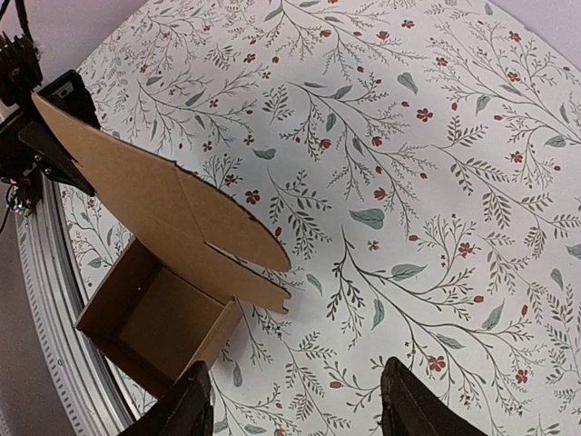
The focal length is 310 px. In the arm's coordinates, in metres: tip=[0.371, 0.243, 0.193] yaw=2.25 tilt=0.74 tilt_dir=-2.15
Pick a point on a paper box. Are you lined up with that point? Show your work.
Paper box: at (162, 312)
Going straight down, the gripper lands at: (350, 325)
Offset right in the picture ≈ -0.186 m
Offset up in the picture ≈ 0.010 m
Picture right, in the arm's axes = (cos(yaw), sin(yaw)) = (cos(2.25), sin(2.25)) = (-0.628, 0.778)
Picture up, in the arm's axes = (-sin(yaw), cos(yaw)) = (-0.778, -0.628)
Move = offset right × picture right + offset up × picture up = -0.186 × (-0.628, 0.778) + 0.010 × (-0.778, -0.628) = (0.109, -0.151) m
New position = tip + move = (0.371, 0.243) + (0.109, -0.151) = (0.480, 0.092) m
Distance to move = √(0.109² + (-0.151)²) = 0.186 m
Lined up (within 0.02 m)? 0.186 ≥ 0.02, so no
